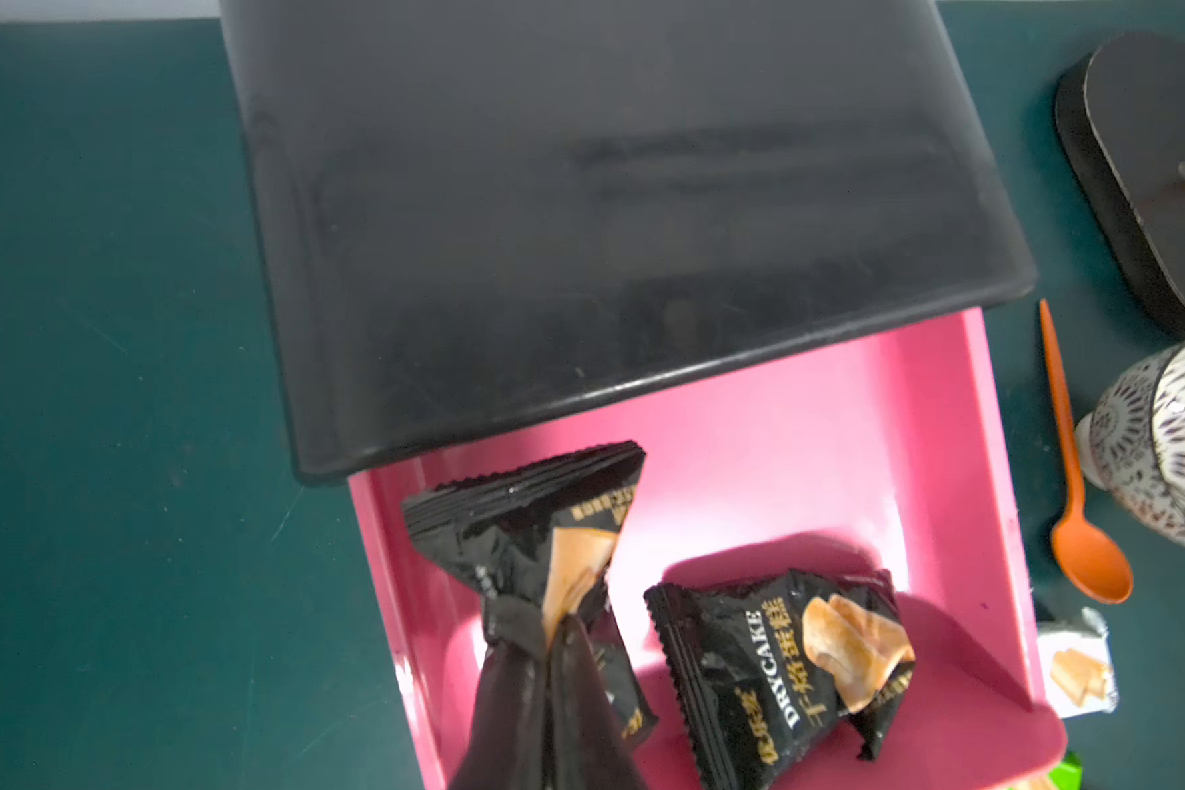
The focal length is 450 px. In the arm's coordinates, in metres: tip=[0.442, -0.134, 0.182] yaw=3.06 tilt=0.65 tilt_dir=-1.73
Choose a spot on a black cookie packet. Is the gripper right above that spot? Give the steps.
Black cookie packet: at (526, 535)
Spot straight below the gripper: (537, 537)
Error right in the image ≈ -0.006 m
Error up in the image ≈ 0.023 m
Image right, in the arm's axes = (cos(yaw), sin(yaw)) = (cos(3.06), sin(3.06)) = (-0.997, 0.082)
Image up, in the arm's axes = (-sin(yaw), cos(yaw)) = (-0.082, -0.997)
Move = error right · image right + error up · image up = -0.006 · (-0.997, 0.082) + 0.023 · (-0.082, -0.997) = (0.004, -0.023) m
New position = tip + move = (0.442, -0.134) + (0.004, -0.023) = (0.446, -0.157) m
Distance to move = √(0.004² + (-0.023)²) = 0.023 m
Lined up (within 0.02 m)? 0.023 ≥ 0.02, so no
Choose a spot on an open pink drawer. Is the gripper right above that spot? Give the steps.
Open pink drawer: at (820, 445)
Spot straight below the gripper: (537, 537)
Error right in the image ≈ 0.107 m
Error up in the image ≈ 0.044 m
Image right, in the arm's axes = (cos(yaw), sin(yaw)) = (cos(3.06), sin(3.06)) = (-0.997, 0.082)
Image up, in the arm's axes = (-sin(yaw), cos(yaw)) = (-0.082, -0.997)
Move = error right · image right + error up · image up = 0.107 · (-0.997, 0.082) + 0.044 · (-0.082, -0.997) = (-0.110, -0.035) m
New position = tip + move = (0.442, -0.134) + (-0.110, -0.035) = (0.332, -0.169) m
Distance to move = √((-0.110)² + (-0.035)²) = 0.115 m
Lined up (within 0.02 m)? 0.115 ≥ 0.02, so no
